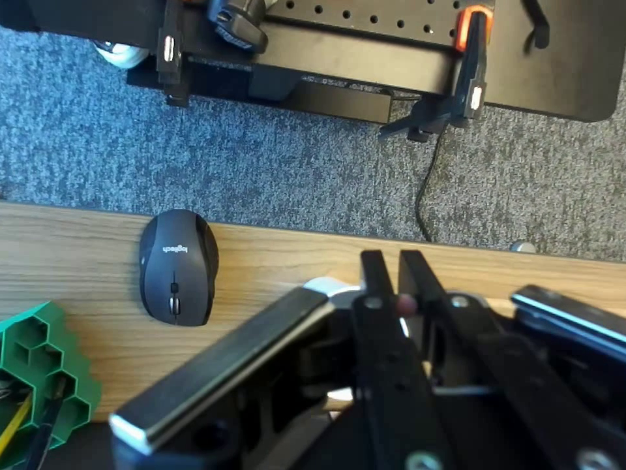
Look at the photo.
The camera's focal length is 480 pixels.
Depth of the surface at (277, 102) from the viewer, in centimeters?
around 107.4 cm
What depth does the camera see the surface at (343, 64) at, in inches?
around 17.2 in
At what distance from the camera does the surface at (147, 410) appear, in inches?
around 3.5 in
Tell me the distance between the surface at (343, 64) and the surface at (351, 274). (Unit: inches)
around 7.7 in
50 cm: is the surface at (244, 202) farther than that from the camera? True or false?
true
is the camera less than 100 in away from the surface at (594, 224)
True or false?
true
